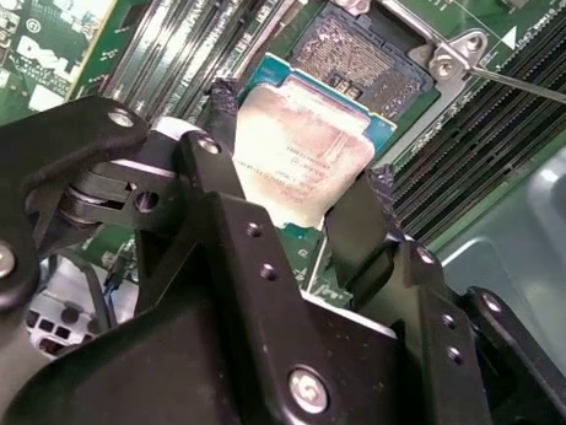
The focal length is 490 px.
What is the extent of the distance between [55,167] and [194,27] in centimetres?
10.9

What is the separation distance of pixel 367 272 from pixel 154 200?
0.059m

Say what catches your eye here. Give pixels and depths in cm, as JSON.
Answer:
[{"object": "thin metal rod", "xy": [562, 100], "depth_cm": 14.2}, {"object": "cpu", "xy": [305, 159], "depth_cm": 14.6}]

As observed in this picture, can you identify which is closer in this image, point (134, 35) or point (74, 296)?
point (134, 35)

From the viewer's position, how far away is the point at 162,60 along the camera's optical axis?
0.179m

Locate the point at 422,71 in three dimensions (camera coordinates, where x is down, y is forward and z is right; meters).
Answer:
(-0.052, 0.182, 0.052)

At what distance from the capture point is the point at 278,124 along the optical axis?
13.9 cm

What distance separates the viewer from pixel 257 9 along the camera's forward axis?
16.8cm

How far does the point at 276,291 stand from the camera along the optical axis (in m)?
0.076

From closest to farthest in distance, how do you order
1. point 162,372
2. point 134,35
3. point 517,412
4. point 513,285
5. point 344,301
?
point 162,372, point 517,412, point 134,35, point 513,285, point 344,301

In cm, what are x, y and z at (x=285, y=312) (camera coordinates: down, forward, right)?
(1.5, 7.3, 0.0)

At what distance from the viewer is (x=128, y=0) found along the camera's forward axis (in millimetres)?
145

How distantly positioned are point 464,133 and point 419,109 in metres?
0.023

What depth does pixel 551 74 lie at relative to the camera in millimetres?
184

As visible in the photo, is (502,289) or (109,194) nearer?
(109,194)

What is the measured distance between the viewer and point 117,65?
17.8cm

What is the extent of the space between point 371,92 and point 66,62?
0.119 metres

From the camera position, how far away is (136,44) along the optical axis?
6.83 inches
